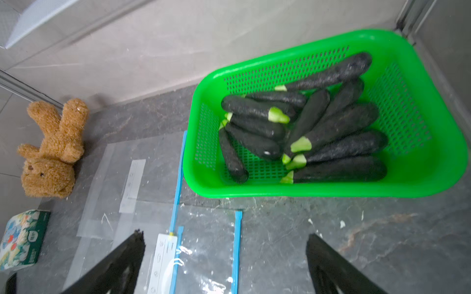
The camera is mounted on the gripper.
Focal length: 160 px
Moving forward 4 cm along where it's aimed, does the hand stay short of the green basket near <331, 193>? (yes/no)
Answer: Yes
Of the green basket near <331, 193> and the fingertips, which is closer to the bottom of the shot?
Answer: The fingertips
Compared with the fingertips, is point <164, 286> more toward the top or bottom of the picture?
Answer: Bottom
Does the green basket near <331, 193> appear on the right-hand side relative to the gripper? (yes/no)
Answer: Yes
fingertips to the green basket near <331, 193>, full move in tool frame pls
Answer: Right 13.4 cm; down 5.8 cm; forward 10.5 cm
